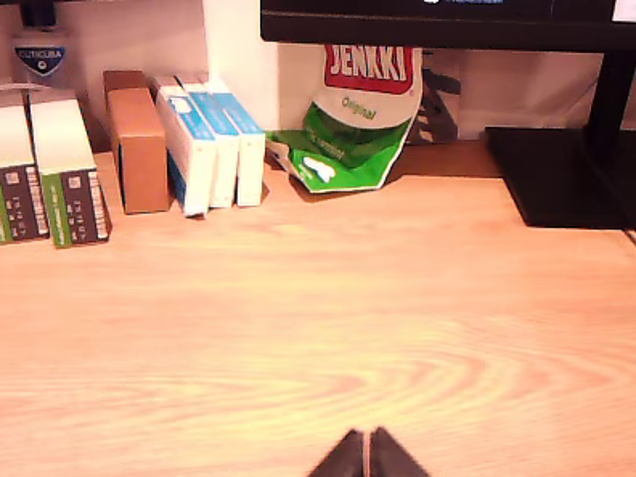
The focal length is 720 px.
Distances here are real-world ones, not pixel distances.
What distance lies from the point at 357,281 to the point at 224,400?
12.7 centimetres

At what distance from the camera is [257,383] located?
1.116 feet

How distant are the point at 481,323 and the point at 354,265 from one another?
90 millimetres

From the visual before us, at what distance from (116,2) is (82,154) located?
0.572ft

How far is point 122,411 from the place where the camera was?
32.1cm

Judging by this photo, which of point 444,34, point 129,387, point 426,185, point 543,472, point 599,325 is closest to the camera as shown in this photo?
point 543,472

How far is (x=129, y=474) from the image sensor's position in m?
0.288

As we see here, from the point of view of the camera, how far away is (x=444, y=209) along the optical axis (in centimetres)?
51.7

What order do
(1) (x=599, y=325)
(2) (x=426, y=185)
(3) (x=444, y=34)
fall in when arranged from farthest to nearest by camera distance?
(2) (x=426, y=185)
(3) (x=444, y=34)
(1) (x=599, y=325)

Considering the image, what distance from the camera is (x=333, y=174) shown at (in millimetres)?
542

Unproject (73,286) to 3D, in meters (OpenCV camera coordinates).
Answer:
(-0.136, 0.027, 0.412)

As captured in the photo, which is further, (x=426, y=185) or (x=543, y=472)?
(x=426, y=185)

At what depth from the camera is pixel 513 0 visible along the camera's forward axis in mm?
469

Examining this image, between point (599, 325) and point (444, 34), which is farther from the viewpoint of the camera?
point (444, 34)

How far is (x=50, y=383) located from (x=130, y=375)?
0.035m

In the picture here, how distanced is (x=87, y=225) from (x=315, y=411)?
8.07 inches

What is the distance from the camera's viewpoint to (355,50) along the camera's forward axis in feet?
1.877

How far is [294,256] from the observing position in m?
0.452

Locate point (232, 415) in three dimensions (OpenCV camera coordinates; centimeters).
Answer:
(-3.8, 7.9, 32.0)

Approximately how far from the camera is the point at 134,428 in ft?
1.022

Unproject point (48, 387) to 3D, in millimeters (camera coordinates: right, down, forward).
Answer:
(-123, 69, 335)

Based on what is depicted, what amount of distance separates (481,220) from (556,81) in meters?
0.198
